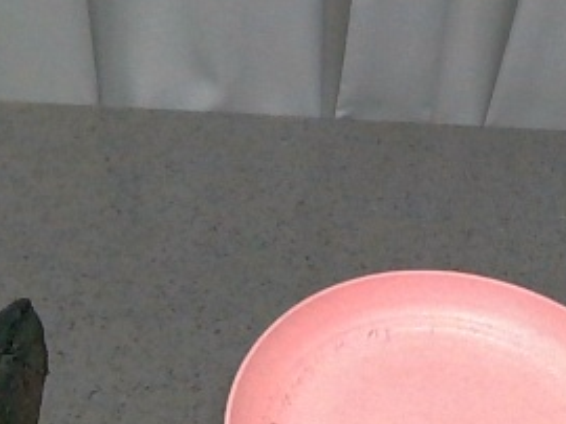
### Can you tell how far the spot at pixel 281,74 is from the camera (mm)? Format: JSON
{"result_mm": 689}

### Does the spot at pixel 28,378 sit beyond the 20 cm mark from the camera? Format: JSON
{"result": false}

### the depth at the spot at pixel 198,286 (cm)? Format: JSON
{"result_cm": 52.9}

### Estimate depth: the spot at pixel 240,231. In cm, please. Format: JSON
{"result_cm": 57.7}

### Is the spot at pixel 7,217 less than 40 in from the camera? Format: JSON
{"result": true}

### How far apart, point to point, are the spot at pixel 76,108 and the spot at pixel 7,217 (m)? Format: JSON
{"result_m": 0.157}

